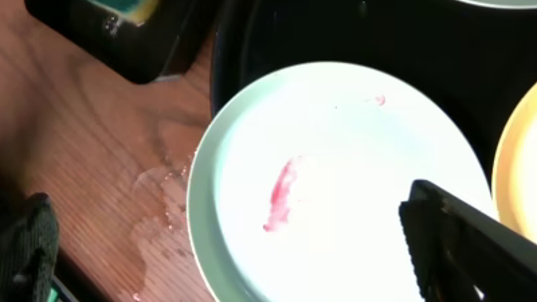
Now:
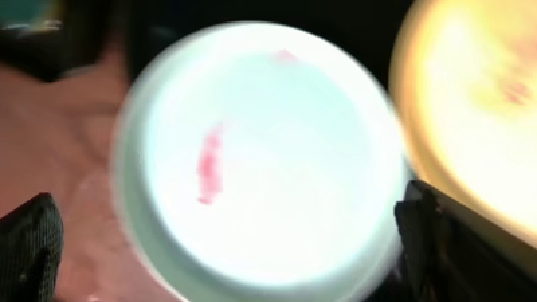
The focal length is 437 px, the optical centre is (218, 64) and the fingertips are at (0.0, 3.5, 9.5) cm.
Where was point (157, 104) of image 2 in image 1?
[238, 123]
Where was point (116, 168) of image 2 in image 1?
[189, 179]
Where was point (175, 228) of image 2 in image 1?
[234, 248]
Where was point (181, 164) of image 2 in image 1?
[252, 188]
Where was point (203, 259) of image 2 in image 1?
[256, 284]
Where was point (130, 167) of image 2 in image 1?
[201, 182]
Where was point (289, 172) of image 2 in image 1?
[361, 218]
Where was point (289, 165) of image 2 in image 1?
[362, 211]
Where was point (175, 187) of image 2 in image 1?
[242, 208]
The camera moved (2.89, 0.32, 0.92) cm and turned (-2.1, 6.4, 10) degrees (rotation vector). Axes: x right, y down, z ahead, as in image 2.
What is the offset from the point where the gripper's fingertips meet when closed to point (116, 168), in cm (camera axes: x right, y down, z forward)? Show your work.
Match in image 1: (189, 179)
Lens distortion: small
Corrected for the turn = (189, 179) rotated by (2.1, -6.4, -10) degrees = (159, 171)
Shift in x = 159 - 116 = 43 px
Pixels from centre = 159 - 218 = -59 px
Depth = (focal length * move right - pixels from centre * move ahead) / shift = (437 * 2.89 - (-59) * 0.92) / 43 = (1262.93 - (-54.28)) / 43 = 1317.21 / 43 = 30.6 cm
Right of the camera = (x - centre x) * depth / focal length = (116 - 218) * 30.6 / 437 = -7.1 cm
Down from the camera = (y - centre y) * depth / focal length = (168 - 64) * 30.6 / 437 = 7.3 cm
Offset = (right, down, depth) - fingertips = (-7.1, 7.3, 30.6) - (0.0, 3.5, 9.5) = (-7.1, 3.8, 21.1) cm
Between the fingers? no
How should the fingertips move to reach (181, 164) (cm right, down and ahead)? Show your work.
Match in image 1: (252, 188)
Lens distortion: small
Corrected for the turn = (252, 188) rotated by (2.1, -6.4, -10) degrees = (223, 167)
Shift in x = 223 - 181 = 42 px
Pixels from centre = 223 - 218 = 5 px
Depth = (focal length * move right - pixels from centre * move ahead) / shift = (437 * 2.89 - 5 * 0.92) / 42 = (1262.93 - 4.6) / 42 = 1258.33 / 42 = 30.0 cm
Right of the camera = (x - centre x) * depth / focal length = (181 - 218) * 30.0 / 437 = -2.5 cm
Down from the camera = (y - centre y) * depth / focal length = (164 - 64) * 30.0 / 437 = 6.9 cm
Offset = (right, down, depth) - fingertips = (-2.5, 6.9, 30.0) - (0.0, 3.5, 9.5) = (-2.5, 3.4, 20.5) cm
Between the fingers? no
